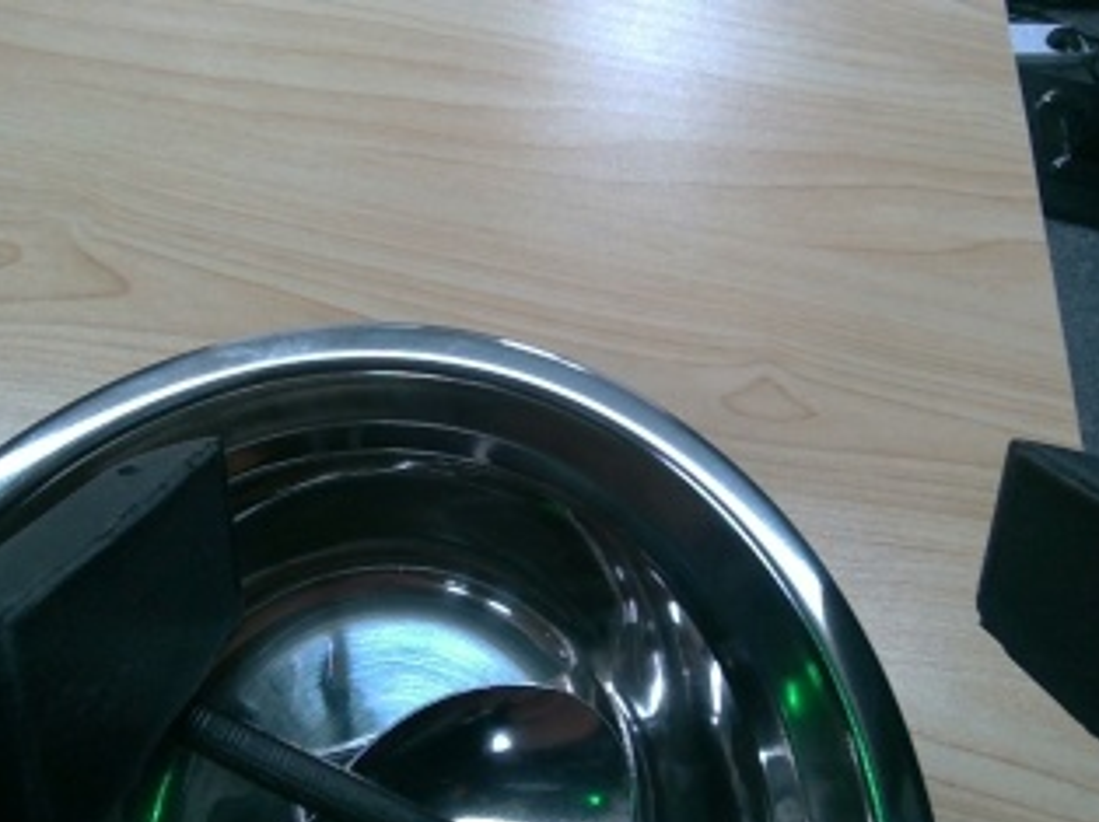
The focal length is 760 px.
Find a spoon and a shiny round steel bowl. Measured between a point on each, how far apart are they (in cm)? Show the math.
Spoon: pixel (505, 757), depth: about 11.8 cm
Shiny round steel bowl: pixel (498, 533), depth: about 13.0 cm
Difference across the image: about 3.3 cm
Depth difference = 13.0 - 11.8 = 1.2 cm
Distance = sqrt(difference across the image^2 + depth difference^2) = sqrt(3.3^2 + 1.2^2) = 3.5 cm
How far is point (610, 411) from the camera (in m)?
0.112
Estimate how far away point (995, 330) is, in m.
0.192
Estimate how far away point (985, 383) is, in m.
0.184
